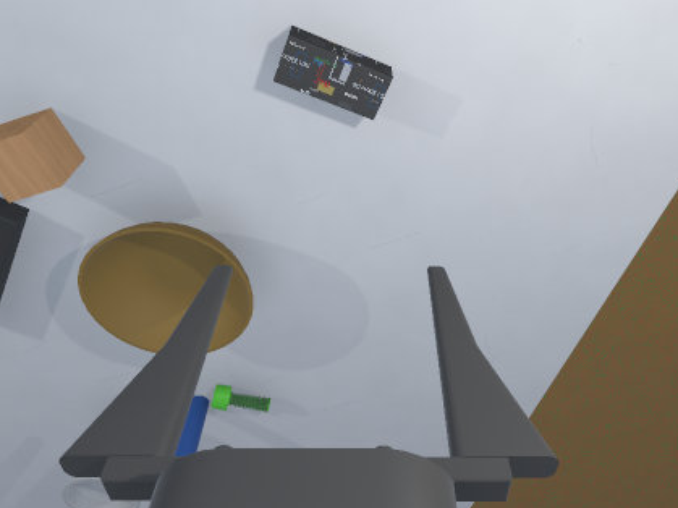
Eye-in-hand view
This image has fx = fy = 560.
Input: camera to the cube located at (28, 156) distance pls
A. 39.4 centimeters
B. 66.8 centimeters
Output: A
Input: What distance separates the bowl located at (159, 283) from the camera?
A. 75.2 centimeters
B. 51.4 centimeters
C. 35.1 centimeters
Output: B
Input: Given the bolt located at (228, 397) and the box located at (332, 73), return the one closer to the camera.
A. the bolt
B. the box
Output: B
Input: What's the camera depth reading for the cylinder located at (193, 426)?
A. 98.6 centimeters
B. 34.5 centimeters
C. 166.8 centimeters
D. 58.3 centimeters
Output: D
